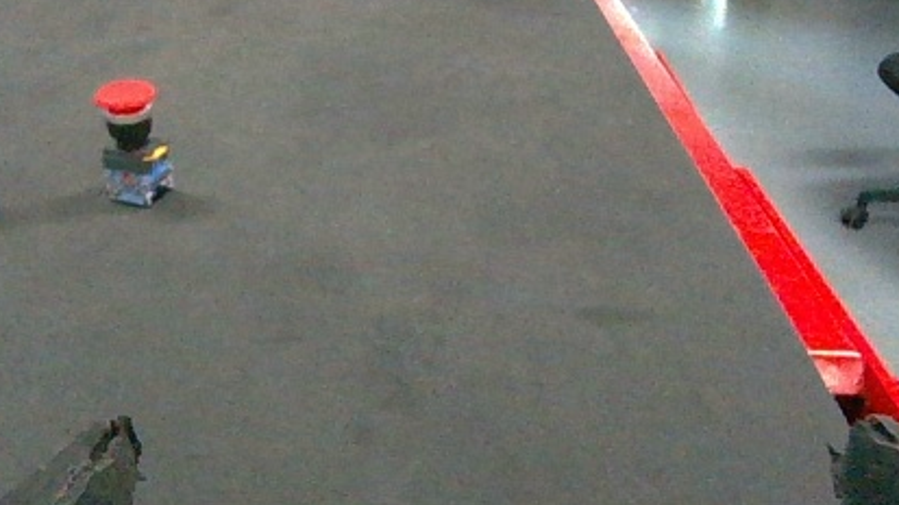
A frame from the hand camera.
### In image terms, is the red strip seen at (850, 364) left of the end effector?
nope

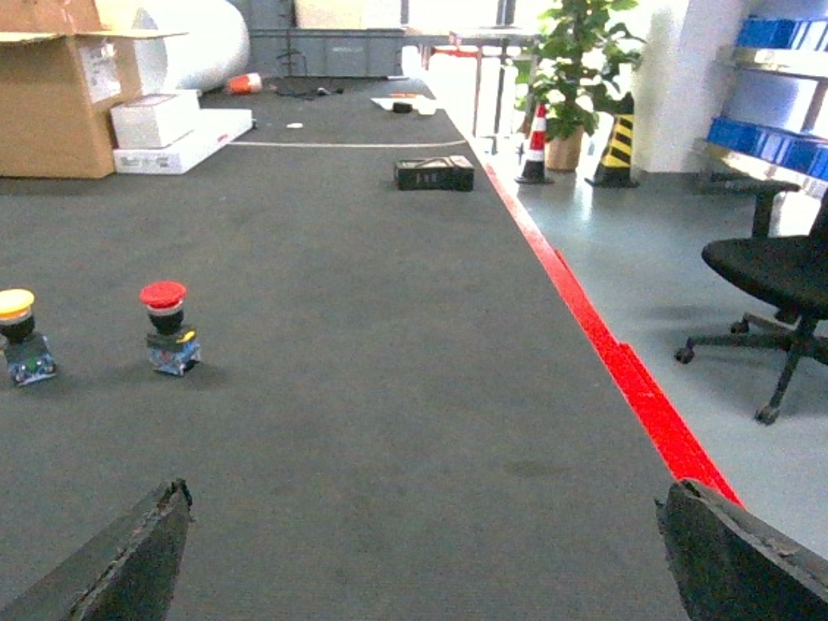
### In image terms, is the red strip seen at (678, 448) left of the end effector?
nope

